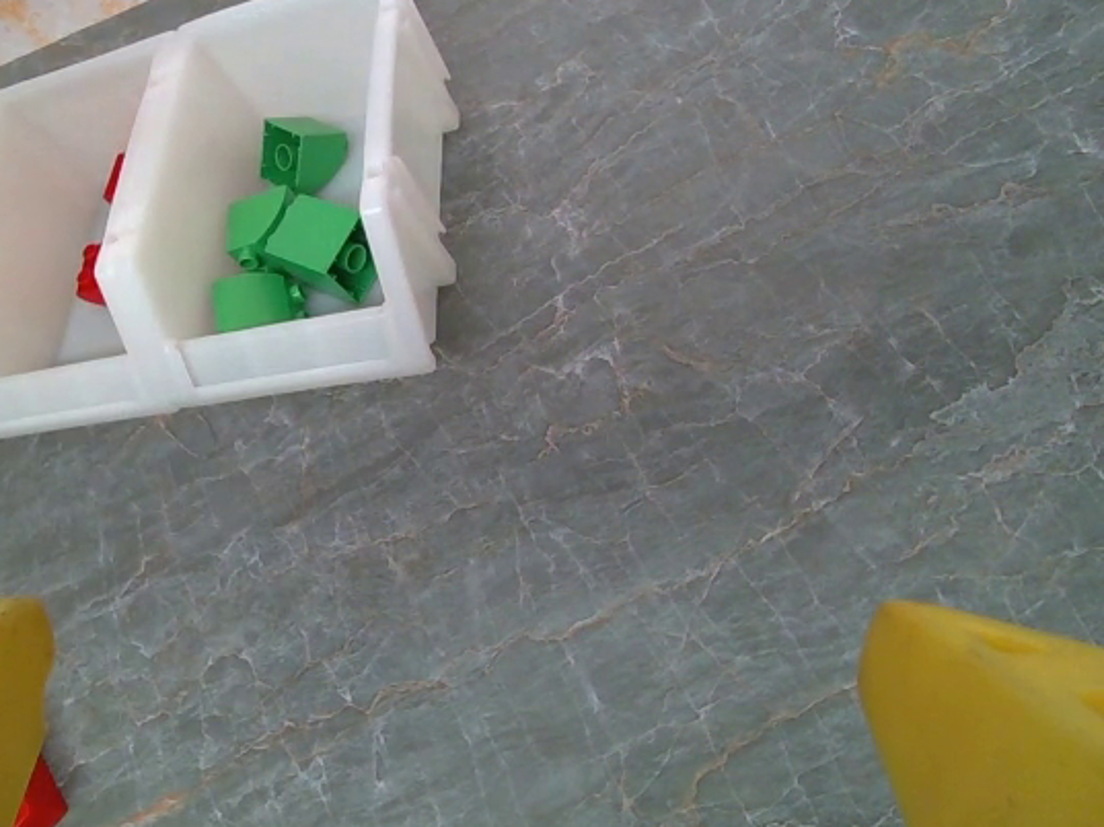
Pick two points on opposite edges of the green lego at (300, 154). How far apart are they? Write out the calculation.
Physical size ≈ 4.0 cm
Opposite edges: (264, 152), (344, 158)
Size in the image = √((344 − 264)² + (158 − 152)²) = 80 px
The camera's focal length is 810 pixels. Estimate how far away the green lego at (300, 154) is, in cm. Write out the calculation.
Distance = focal length × physical size / size in the image = 810 × 4.0 / 80 = 40.5 cm
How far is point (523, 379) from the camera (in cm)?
32.1
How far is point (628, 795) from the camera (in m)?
0.24
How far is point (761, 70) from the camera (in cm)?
34.7
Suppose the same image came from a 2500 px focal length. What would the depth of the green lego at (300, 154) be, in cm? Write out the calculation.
Distance = focal length × physical size / size in the image = 2500 × 4.0 / 80 = 125.0 cm
